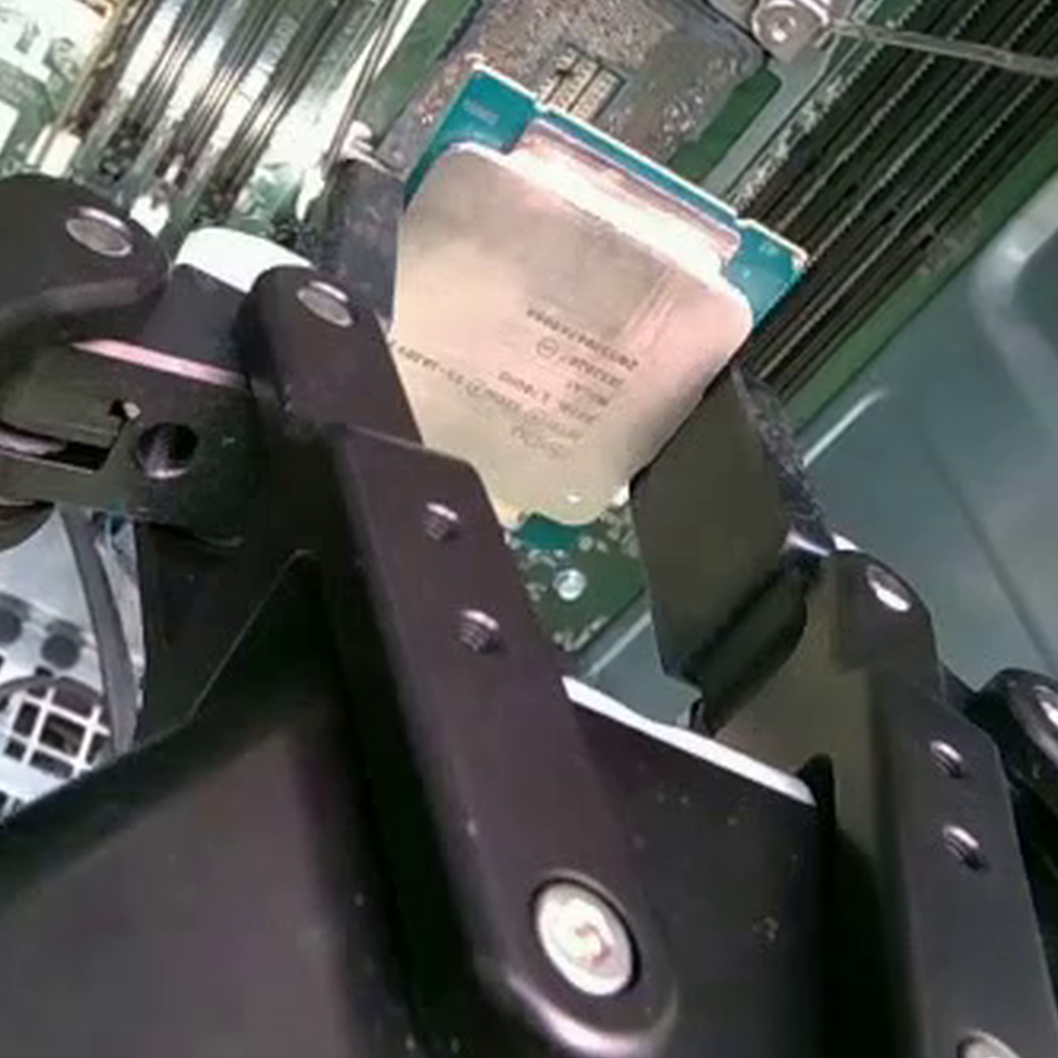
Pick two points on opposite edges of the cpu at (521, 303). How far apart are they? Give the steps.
Physical span ≈ 4.2 cm
Edge pixels: (397, 230), (695, 406)
Apparent span = √((695 - 397)² + (406 - 230)²) = 346 px
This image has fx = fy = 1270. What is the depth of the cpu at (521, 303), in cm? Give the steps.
Depth = focal length × physical span / apparent span = 1270 × 4.2 / 346 = 15.4 cm
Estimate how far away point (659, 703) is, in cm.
28.9
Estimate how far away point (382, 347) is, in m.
0.110
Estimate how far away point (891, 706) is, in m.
0.097
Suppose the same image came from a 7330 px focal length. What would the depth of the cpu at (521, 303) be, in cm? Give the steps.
Depth = focal length × physical span / apparent span = 7330 × 4.2 / 346 = 89.0 cm
